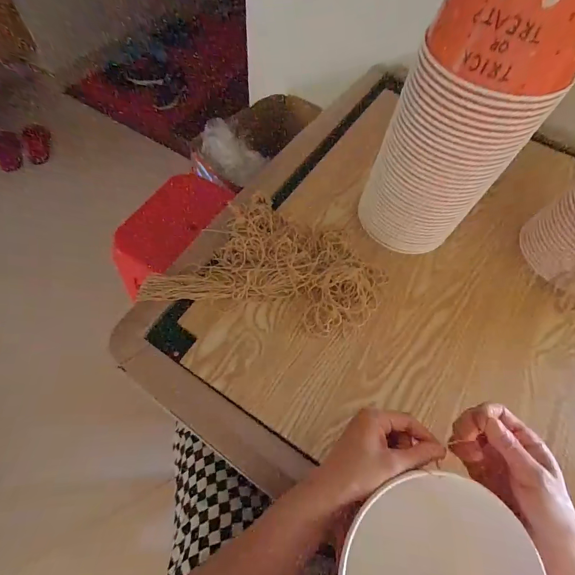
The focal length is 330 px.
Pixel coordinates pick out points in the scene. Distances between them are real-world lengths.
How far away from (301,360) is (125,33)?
0.77m

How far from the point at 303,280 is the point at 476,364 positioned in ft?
0.90

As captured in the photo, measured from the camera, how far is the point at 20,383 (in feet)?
1.10

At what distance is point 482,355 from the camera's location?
1.586 feet

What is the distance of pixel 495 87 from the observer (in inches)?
12.69

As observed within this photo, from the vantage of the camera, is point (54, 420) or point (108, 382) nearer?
point (54, 420)

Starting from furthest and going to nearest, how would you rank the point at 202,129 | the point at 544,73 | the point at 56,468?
the point at 202,129, the point at 56,468, the point at 544,73

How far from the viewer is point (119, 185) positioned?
741 mm

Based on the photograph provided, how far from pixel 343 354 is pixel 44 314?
36.6cm

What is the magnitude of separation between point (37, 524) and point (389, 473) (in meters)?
0.43

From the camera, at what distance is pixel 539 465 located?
275 millimetres

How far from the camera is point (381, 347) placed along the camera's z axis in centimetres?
47.9

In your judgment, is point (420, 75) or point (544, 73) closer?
point (544, 73)

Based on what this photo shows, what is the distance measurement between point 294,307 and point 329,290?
2.29 inches

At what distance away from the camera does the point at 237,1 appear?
88.2cm

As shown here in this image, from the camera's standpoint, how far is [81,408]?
447 millimetres

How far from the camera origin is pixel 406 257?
54.7cm

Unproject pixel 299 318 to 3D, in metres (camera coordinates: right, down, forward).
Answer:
(0.018, 0.045, 0.482)

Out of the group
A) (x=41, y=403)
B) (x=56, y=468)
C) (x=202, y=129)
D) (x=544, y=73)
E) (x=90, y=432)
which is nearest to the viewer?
(x=544, y=73)

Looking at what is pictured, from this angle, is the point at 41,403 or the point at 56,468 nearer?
the point at 41,403

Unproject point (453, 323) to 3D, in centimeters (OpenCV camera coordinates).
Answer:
(25.4, 5.4, 50.6)

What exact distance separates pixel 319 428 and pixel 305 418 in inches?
0.87

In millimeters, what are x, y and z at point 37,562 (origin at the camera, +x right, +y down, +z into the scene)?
(-307, 339, 408)
